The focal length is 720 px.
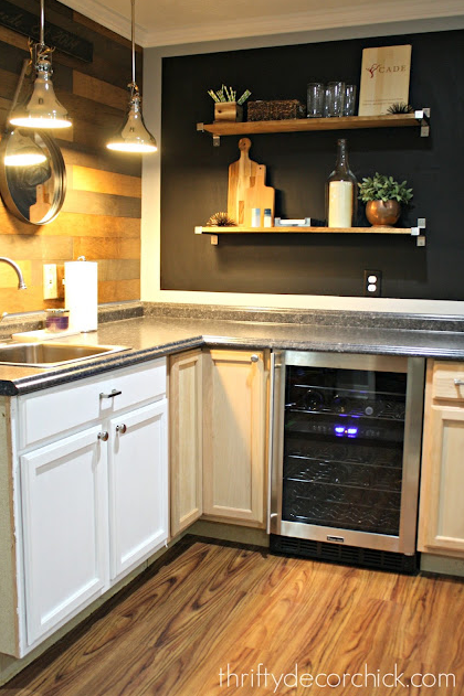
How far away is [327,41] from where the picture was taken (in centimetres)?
331

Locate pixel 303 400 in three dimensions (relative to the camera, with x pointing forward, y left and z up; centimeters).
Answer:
(290, -29, -21)

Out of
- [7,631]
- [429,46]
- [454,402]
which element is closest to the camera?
[7,631]

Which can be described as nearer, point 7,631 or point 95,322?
point 7,631

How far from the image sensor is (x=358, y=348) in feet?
8.99

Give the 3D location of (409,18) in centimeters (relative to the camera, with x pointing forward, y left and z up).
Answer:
(314, -78, 145)

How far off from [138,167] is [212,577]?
206cm

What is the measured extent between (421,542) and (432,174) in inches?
62.8

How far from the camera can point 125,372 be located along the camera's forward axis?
2.44 meters

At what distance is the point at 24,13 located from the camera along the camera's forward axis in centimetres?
272

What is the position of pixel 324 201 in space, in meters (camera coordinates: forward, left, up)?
(3.37, -0.43, 0.69)

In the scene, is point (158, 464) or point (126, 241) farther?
point (126, 241)

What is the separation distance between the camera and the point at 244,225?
345 centimetres

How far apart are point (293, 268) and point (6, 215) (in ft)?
4.54

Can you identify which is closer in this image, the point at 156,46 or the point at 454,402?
the point at 454,402

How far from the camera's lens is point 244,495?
3.02 meters

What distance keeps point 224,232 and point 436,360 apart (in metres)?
1.27

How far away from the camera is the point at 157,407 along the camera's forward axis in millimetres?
2662

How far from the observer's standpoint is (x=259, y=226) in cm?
338

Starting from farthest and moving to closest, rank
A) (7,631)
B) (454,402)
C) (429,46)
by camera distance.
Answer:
(429,46) → (454,402) → (7,631)

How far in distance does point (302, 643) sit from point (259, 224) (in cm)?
188

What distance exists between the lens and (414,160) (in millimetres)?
3219

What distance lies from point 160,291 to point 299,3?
1.51 metres
